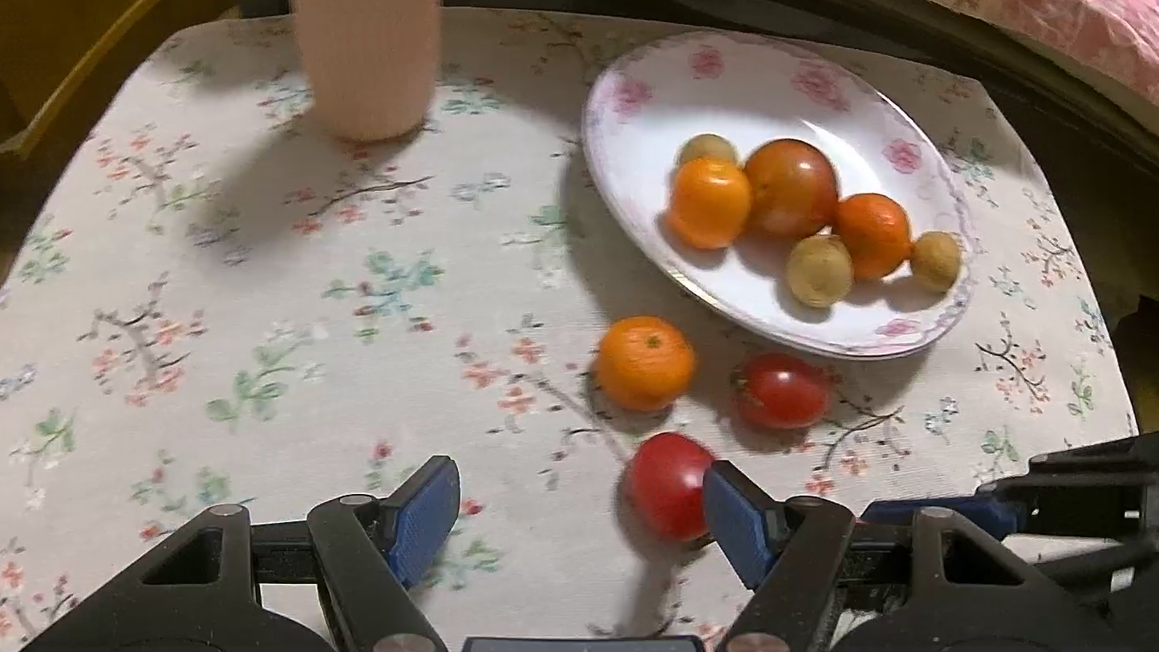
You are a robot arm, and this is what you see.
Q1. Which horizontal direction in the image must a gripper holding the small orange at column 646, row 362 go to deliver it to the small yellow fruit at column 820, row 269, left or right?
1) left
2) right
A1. 2

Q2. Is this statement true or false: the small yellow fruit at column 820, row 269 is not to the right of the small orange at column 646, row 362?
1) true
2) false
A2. 2

